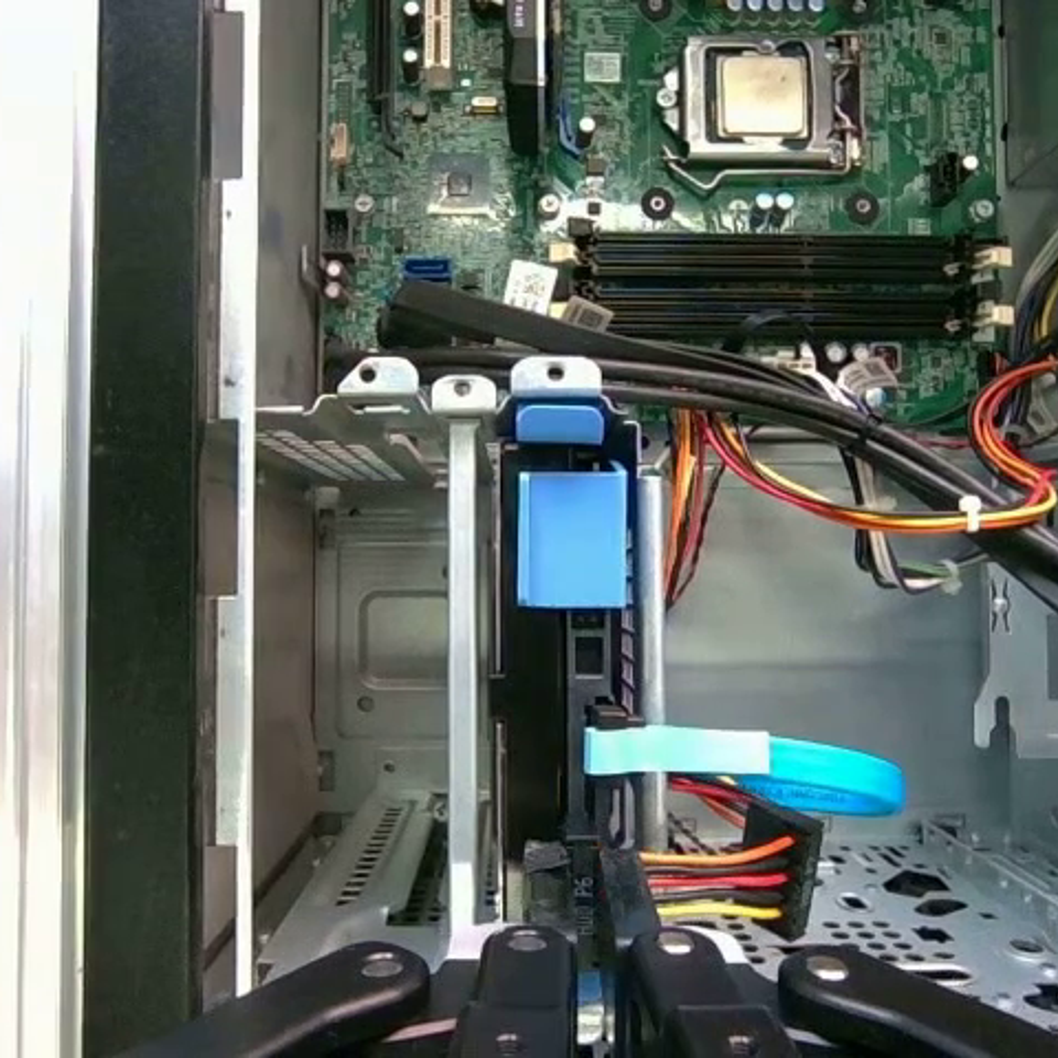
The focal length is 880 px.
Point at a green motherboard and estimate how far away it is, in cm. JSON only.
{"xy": [924, 49], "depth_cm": 31.7}
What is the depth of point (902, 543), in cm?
32.3
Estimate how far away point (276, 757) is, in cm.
24.6
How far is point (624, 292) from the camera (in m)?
0.306
